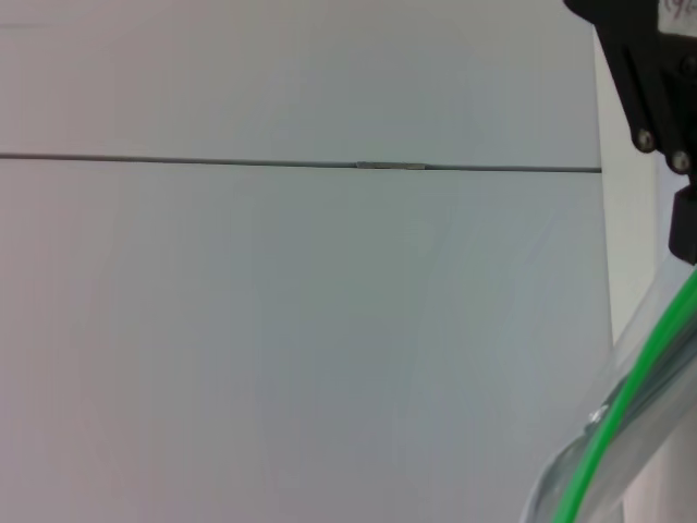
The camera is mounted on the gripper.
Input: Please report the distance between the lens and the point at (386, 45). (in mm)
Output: 446 mm.
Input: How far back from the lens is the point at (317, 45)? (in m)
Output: 0.445 m.
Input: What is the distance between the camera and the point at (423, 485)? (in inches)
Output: 15.4 in.
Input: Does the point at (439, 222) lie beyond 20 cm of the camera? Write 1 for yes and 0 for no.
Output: 1
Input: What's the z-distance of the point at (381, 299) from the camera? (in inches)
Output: 16.2 in.
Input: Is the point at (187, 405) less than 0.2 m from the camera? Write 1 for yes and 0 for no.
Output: 0
